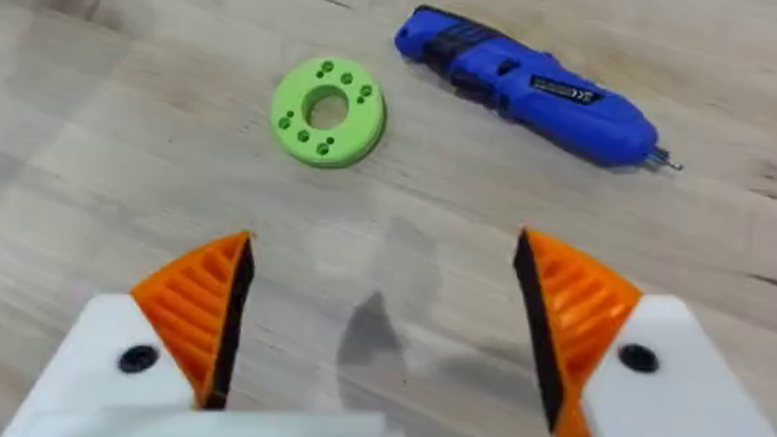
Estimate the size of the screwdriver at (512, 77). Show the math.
Actual span ≈ 23.3 cm
Opposite edges: (408, 20), (680, 169)
Apparent span = √((680 - 408)² + (169 - 20)²) = 310 px
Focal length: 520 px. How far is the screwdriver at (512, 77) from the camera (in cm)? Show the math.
Depth = focal length × actual span / apparent span = 520 × 23.3 / 310 = 39.1 cm
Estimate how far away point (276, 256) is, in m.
0.41
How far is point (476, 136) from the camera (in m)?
0.41
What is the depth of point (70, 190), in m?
0.44
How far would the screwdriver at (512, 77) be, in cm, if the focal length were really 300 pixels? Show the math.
Depth = focal length × actual span / apparent span = 300 × 23.3 / 310 = 22.5 cm
